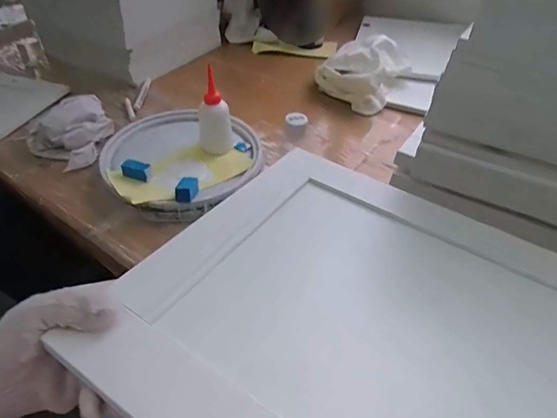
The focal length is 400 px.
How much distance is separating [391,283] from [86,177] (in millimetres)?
581

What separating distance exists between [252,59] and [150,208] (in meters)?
0.682

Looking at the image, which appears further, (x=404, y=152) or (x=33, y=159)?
(x=33, y=159)

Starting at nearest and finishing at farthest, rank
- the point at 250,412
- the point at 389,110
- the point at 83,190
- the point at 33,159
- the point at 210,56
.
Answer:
the point at 250,412, the point at 83,190, the point at 33,159, the point at 389,110, the point at 210,56

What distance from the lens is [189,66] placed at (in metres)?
1.055

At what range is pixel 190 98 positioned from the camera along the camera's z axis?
3.396 ft

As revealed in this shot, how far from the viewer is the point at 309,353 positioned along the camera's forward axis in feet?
1.321

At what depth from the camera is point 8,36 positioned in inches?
45.89

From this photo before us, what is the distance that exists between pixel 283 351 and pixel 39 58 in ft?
3.467

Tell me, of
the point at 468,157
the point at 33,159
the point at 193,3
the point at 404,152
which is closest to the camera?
the point at 468,157

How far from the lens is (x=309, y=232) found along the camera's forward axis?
1.297 ft

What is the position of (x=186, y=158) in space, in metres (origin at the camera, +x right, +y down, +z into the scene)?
(-0.168, -0.093, 0.723)

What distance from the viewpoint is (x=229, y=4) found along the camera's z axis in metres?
1.194

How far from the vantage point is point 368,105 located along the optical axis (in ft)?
2.966

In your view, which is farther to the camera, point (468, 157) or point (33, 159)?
point (33, 159)

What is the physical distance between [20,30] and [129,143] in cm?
71.6

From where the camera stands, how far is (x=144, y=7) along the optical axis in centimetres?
87.8

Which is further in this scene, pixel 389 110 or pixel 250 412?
pixel 389 110

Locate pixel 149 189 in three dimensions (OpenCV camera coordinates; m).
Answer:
(-0.217, -0.032, 0.664)

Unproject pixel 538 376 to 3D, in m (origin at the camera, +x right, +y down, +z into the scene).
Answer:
(0.221, 0.142, 0.351)

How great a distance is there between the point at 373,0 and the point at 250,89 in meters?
0.616

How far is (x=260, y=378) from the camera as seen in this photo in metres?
0.392

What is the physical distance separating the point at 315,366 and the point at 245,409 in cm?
7.9
